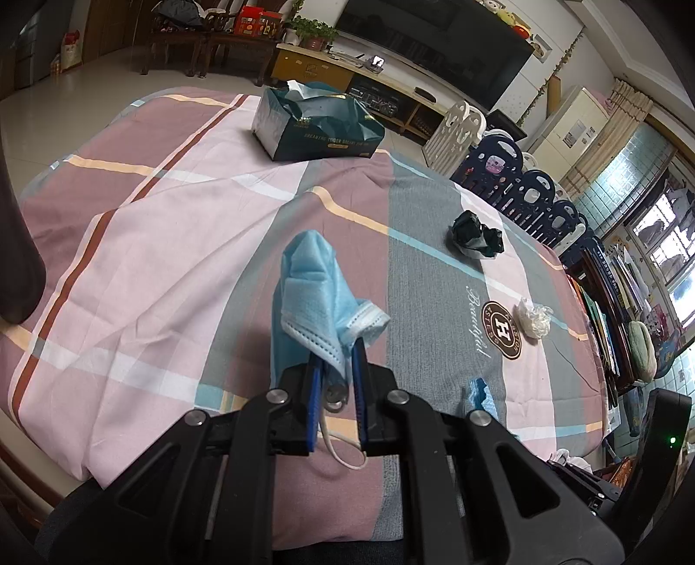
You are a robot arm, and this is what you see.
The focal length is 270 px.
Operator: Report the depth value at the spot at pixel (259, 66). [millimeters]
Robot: 1824 mm
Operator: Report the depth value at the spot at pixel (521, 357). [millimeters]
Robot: 269 mm
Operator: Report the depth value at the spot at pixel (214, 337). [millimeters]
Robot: 158 mm
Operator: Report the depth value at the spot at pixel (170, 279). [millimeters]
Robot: 166 mm
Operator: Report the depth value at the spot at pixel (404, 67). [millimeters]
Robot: 1847 mm
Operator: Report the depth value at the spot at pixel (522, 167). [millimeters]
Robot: 1255 mm
